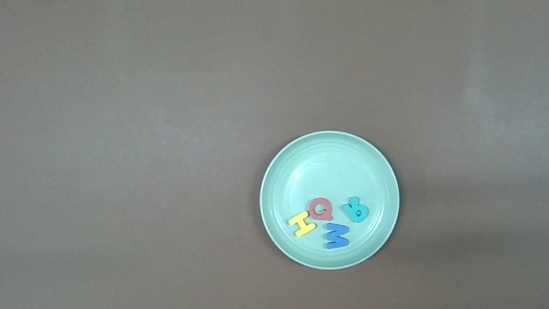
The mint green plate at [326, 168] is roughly 200 mm across.
